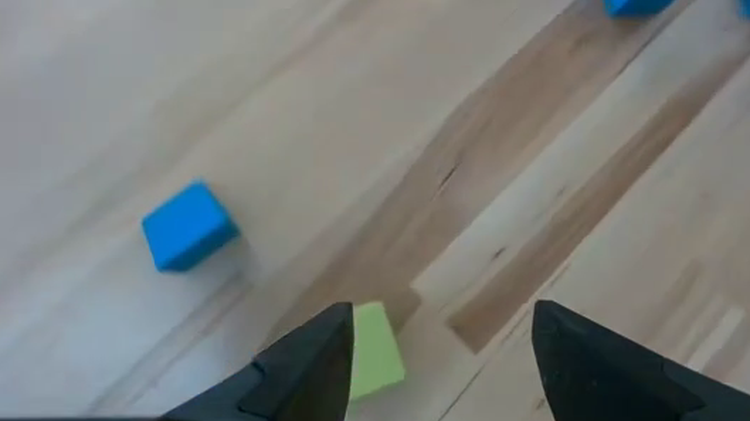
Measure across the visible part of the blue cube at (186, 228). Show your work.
Real size ≈ 3.1 cm
Edges: (152, 252), (222, 204)
Apparent size = √((222 - 152)² + (252 - 204)²) = 85 px
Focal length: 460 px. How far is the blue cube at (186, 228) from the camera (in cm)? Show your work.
Distance from the camera = focal length × real size / apparent size = 460 × 3.1 / 85 = 16.8 cm
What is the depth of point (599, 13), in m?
0.235
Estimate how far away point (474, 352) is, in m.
0.208
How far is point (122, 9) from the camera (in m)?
0.197
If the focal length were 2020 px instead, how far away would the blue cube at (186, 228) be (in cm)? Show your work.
Distance from the camera = focal length × real size / apparent size = 2020 × 3.1 / 85 = 73.7 cm
